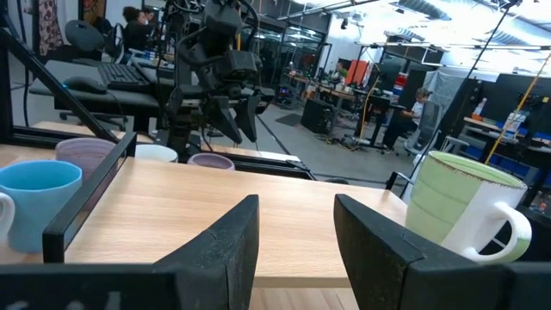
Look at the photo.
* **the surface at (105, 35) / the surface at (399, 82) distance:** 4.0 meters
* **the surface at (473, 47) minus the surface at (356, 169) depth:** 1.1 meters
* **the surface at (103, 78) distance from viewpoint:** 1.0 meters
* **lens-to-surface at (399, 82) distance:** 4.3 meters
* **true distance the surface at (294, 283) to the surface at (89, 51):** 3.4 meters
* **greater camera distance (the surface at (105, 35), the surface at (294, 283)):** the surface at (105, 35)
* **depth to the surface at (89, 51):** 2.8 meters
